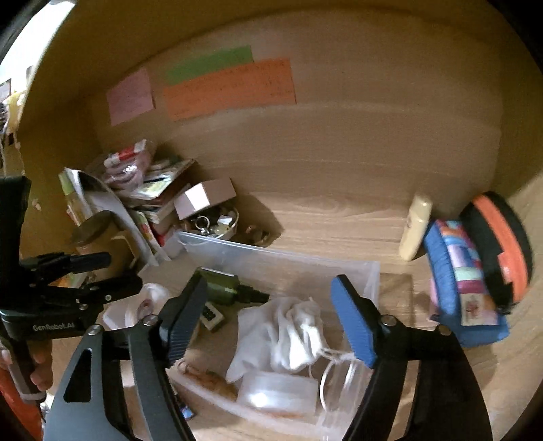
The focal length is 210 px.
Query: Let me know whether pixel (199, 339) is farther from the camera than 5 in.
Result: yes
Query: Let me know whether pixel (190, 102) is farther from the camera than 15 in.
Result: no
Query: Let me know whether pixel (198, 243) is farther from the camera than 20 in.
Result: no
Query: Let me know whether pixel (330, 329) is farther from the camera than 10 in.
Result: no
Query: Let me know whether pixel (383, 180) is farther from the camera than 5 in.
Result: yes
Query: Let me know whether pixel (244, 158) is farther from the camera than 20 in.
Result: no
